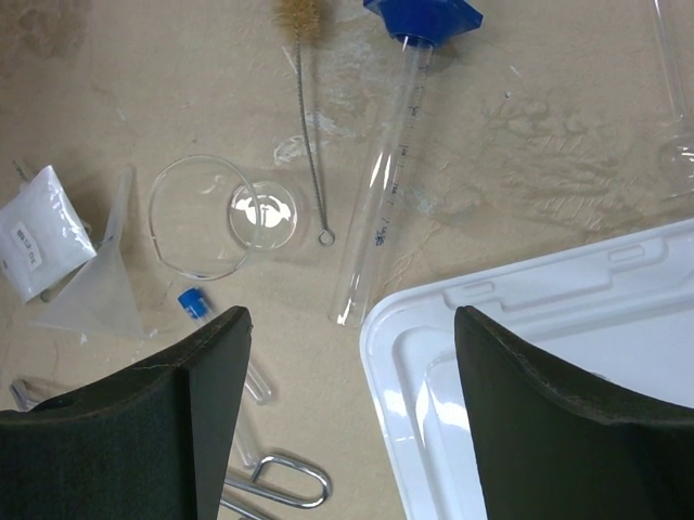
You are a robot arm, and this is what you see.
The left/right gap between the gripper fingers and the white lid near column 665, row 306 measures 15.4 centimetres right.
The fingertips would draw level with the white lid near column 665, row 306 after a forward move of 4.7 centimetres.
